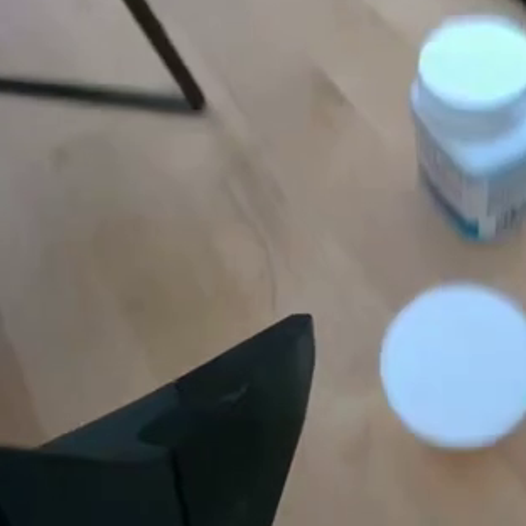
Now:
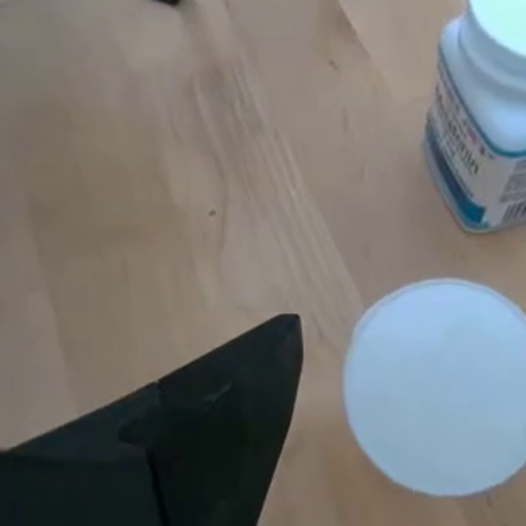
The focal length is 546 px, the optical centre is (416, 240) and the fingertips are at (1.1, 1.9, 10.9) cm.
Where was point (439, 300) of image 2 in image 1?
[444, 304]
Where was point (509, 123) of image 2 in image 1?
[474, 155]
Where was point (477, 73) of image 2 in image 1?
[438, 122]
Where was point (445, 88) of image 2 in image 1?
[422, 136]
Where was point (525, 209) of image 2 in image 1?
[513, 215]
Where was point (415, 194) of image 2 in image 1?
[422, 223]
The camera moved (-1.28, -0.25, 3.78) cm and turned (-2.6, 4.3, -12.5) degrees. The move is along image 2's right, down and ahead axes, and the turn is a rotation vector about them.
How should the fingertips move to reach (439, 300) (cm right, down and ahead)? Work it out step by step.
Same point in image 1: (444, 304)
Lens distortion: small
With the camera's turn undone = (444, 304) rotated by (2.6, -4.3, 12.5) degrees = (392, 279)
Parallax in x = 392 - 439 = -47 px
Pixels from centre = 392 - 416 = -24 px
Depth = (focal length × move right - pixels from centre × move ahead) / parallax = (546 × (-1.28) - (-24) × 3.78) / (-47) = (-698.88 - (-90.72)) / (-47) = -608.16 / (-47) = 12.9 cm
Right of the camera = (x - centre x) × depth / focal length = (439 - 416) × 12.9 / 546 = 0.5 cm
Down from the camera = (y - centre y) × depth / focal length = (300 - 240) × 12.9 / 546 = 1.4 cm
From the fingertips = (right, down, depth) - fingertips = (0.5, 1.4, 12.9) - (1.1, 1.9, 10.9) = (-0.6, -0.5, 2.0) cm
Is that point where the fingertips would close? no
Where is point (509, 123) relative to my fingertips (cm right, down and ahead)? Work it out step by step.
Same point in image 1: (474, 155)
Lens distortion: small
With the camera's turn undone = (474, 155) rotated by (2.6, -4.3, 12.5) degrees = (453, 140)
Parallax in x = 453 - 509 = -56 px
Pixels from centre = 453 - 416 = 37 px
Depth = (focal length × move right - pixels from centre × move ahead) / parallax = (546 × (-1.28) - 37 × 3.78) / (-56) = (-698.88 - 139.86) / (-56) = -838.74 / (-56) = 15.0 cm
Right of the camera = (x - centre x) × depth / focal length = (509 - 416) × 15.0 / 546 = 2.6 cm
Down from the camera = (y - centre y) × depth / focal length = (123 - 240) × 15.0 / 546 = -3.2 cm
From the fingertips = (right, down, depth) - fingertips = (2.6, -3.2, 15.0) - (1.1, 1.9, 10.9) = (1.5, -5.1, 4.1) cm
Is that point where the fingertips would close? no
